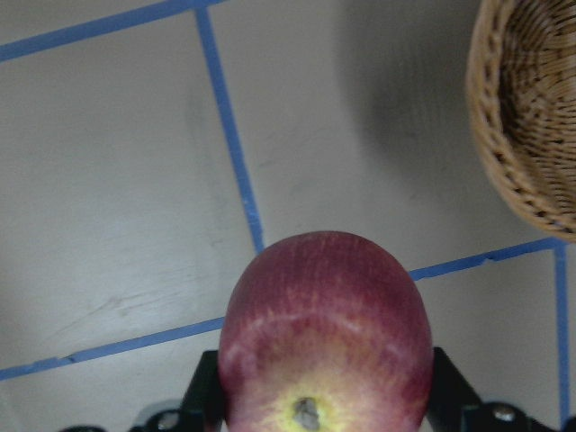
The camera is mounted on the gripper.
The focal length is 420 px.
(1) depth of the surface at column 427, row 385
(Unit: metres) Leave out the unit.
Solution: 0.131
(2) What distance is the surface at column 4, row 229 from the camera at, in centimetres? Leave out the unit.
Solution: 31.6
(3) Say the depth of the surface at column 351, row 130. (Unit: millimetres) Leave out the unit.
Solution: 303
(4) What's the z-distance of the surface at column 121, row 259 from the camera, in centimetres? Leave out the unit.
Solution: 32.5
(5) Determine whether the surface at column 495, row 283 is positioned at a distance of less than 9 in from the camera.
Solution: no
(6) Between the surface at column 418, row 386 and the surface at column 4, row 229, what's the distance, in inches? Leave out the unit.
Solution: 12.6
